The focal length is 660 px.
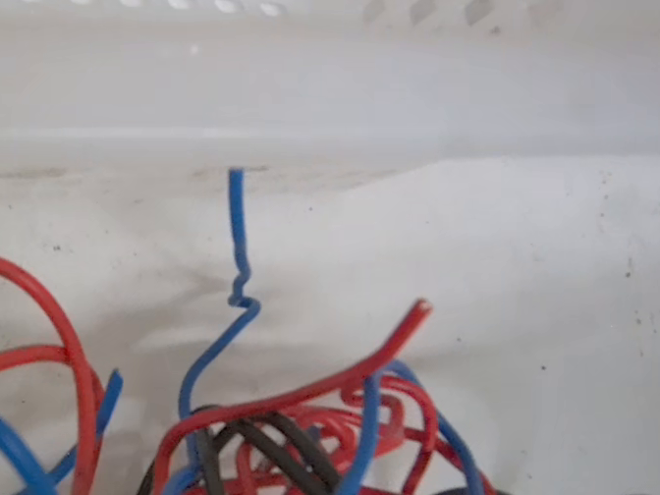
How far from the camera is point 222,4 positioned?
0.222 meters

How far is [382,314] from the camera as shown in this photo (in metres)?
0.217

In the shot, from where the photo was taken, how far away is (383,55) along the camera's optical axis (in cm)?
9.4

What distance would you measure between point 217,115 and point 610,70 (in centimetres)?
6.0

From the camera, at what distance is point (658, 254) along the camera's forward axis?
290mm

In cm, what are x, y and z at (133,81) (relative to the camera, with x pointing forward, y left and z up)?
(7.3, 2.2, 1.8)

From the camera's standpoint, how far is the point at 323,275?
210 mm

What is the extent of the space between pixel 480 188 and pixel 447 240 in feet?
0.084

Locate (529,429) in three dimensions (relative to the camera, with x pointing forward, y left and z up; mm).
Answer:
(231, -57, -54)

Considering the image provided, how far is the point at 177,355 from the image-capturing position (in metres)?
0.175

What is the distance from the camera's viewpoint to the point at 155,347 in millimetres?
173

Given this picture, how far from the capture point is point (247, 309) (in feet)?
0.626

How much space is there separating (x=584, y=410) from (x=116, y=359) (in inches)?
6.08

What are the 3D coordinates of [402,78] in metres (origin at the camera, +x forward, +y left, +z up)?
(0.094, -0.007, 0.019)

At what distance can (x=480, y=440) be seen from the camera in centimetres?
21.9

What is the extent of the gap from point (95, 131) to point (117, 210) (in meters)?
0.115

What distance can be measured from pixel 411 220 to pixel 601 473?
9.4 cm
